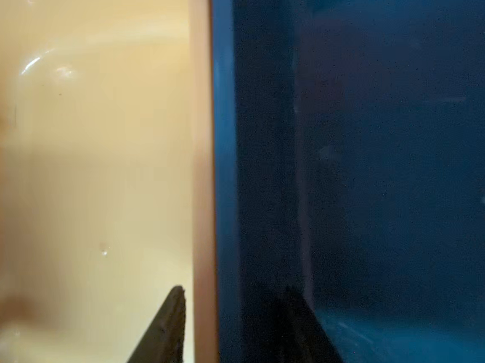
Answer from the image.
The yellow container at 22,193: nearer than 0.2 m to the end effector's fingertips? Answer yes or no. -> Yes.
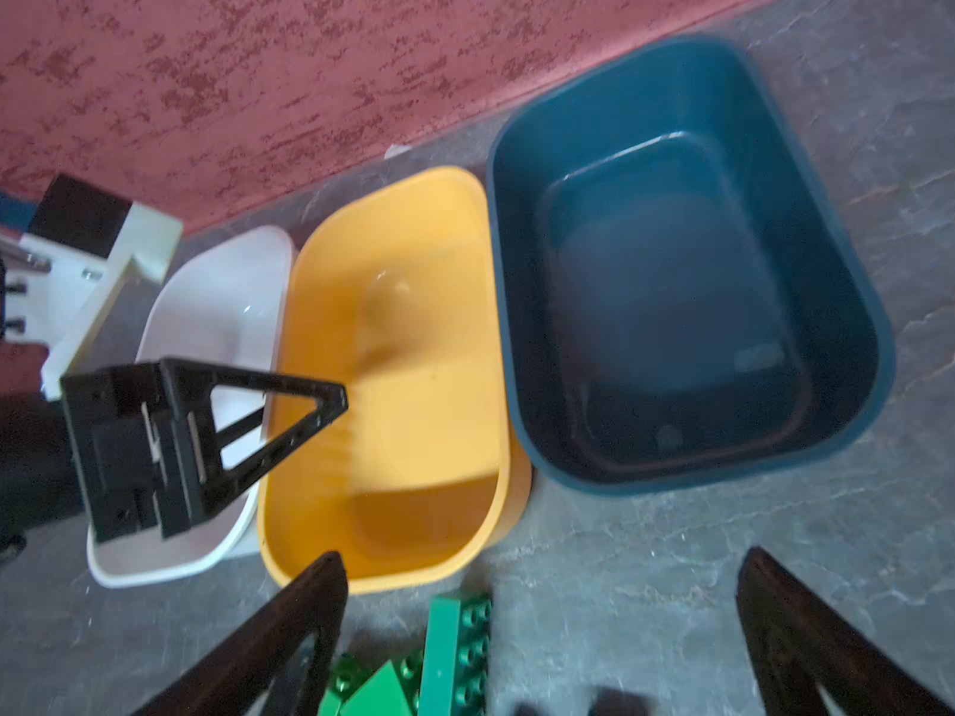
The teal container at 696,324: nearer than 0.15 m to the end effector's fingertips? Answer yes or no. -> No.
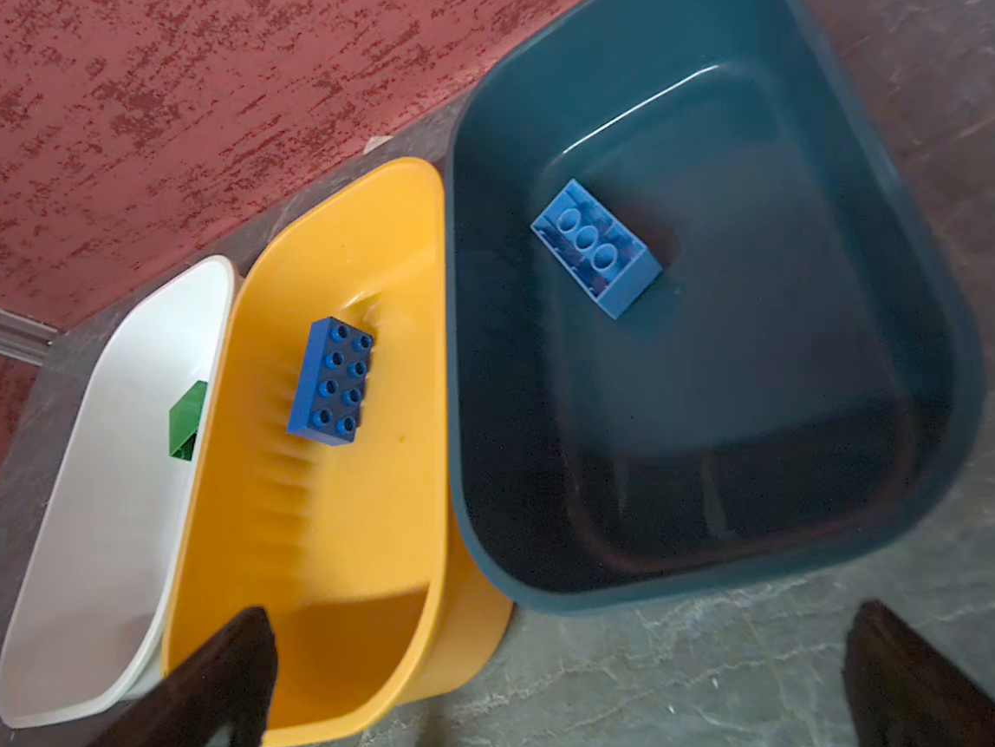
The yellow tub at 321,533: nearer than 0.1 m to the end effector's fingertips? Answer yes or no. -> No.
